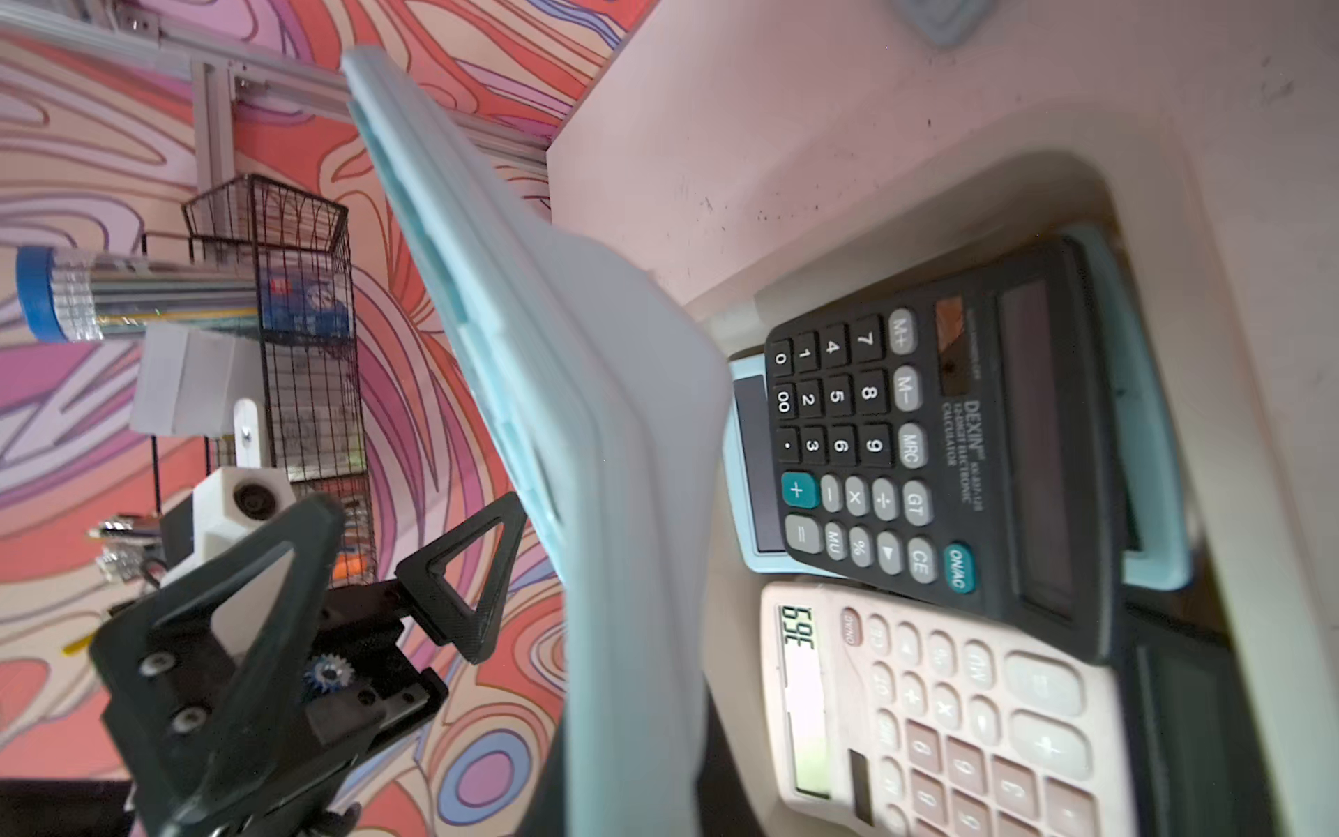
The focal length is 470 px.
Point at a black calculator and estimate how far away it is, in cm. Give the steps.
Location: (950, 495)
Edges: (775, 487), (1116, 445)
Apparent size = √((1116 − 775)² + (487 − 445)²) = 344 px
True size ≈ 14.1 cm
Distance from the camera = focal length × true size ÷ apparent size = 470 × 14.1 ÷ 344 = 19.3 cm
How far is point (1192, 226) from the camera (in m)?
0.11
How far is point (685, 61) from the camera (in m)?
0.45
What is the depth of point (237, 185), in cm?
39.8
